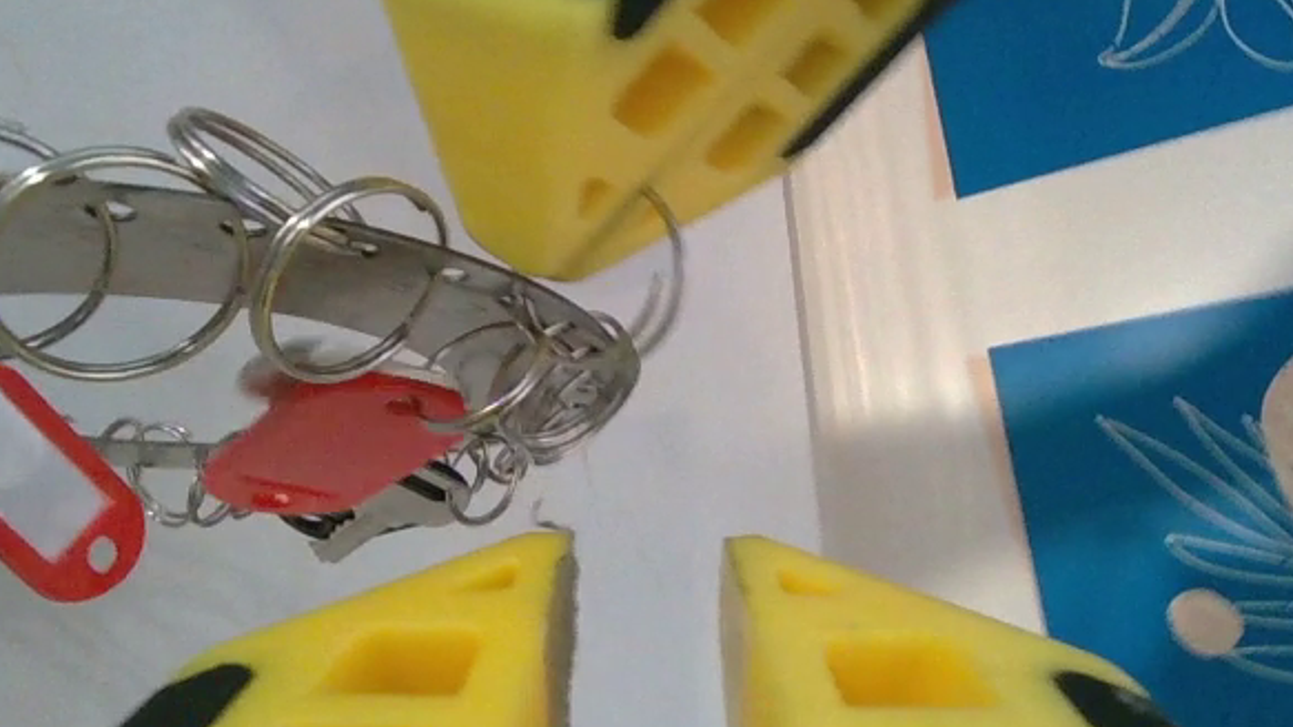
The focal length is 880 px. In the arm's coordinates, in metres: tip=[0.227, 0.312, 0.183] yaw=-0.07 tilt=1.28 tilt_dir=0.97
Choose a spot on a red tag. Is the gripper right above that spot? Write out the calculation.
Red tag: pixel (342, 442)
Going straight down, the gripper lands: left of the picture
Error right in the picture ≈ -0.004 m
Error up in the picture ≈ 0.021 m
Picture right, in the arm's axes = (cos(yaw), sin(yaw)) = (cos(-0.07), sin(-0.07)) = (0.998, -0.070)
Picture up, in the arm's axes = (-sin(yaw), cos(yaw)) = (0.070, 0.998)
Move = error right * picture right + error up * picture up = -0.004 * (0.998, -0.070) + 0.021 * (0.070, 0.998) = (-0.003, 0.021) m
Goal = tip + move = (0.227, 0.312) + (-0.003, 0.021) = (0.224, 0.333) m
Distance to move = sqrt((-0.003)^2 + 0.021^2) = 0.021 m
Lined up (within 0.02 m)? 0.021 >= 0.02, so no
